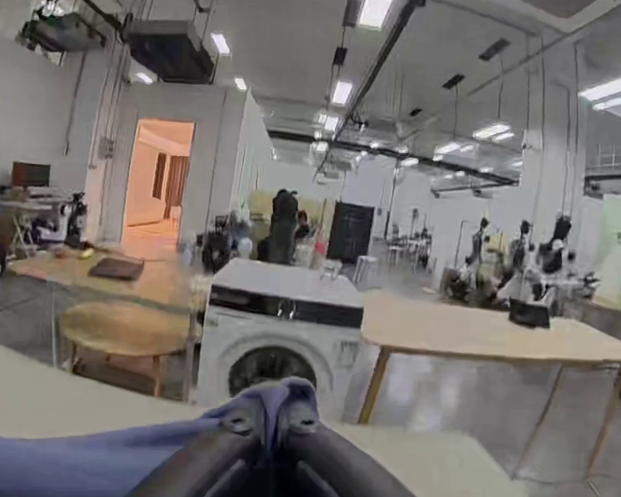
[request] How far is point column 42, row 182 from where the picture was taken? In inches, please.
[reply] 174
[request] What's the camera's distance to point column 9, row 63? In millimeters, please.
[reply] 3495
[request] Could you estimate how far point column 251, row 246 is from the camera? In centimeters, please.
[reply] 279
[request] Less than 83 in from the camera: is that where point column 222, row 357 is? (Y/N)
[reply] Y
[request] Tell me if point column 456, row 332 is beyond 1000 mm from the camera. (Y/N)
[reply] Y
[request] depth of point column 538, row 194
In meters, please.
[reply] 5.44
